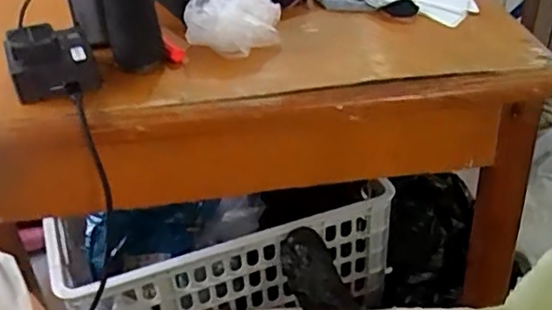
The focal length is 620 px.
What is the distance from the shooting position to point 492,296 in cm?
79.2

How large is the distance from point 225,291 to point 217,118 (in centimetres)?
41.2

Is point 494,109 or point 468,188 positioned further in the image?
point 468,188

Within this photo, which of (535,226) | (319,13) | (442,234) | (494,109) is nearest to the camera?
(494,109)

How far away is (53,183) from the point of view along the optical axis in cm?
63.2

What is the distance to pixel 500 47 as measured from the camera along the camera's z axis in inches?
24.82

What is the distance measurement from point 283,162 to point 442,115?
16.3cm

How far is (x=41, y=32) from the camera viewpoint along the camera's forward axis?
603 millimetres

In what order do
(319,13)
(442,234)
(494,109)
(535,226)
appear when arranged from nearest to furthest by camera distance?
(494,109), (319,13), (442,234), (535,226)

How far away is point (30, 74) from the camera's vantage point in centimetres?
58.6

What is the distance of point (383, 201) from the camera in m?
0.920

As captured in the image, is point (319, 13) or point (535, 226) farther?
point (535, 226)

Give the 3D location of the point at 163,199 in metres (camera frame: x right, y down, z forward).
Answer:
(-0.111, 0.044, 0.635)

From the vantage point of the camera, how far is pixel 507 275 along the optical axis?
0.763 metres

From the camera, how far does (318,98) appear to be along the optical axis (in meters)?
0.577

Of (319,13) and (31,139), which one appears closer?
(31,139)

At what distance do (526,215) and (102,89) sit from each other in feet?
2.976

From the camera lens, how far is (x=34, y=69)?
0.588m

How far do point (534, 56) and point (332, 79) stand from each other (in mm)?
206

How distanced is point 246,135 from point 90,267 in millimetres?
413

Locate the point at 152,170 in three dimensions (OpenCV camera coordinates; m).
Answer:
(-0.115, 0.015, 0.603)

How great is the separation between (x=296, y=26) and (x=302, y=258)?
333mm

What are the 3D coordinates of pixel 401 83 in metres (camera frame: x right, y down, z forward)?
(0.117, -0.066, 0.577)
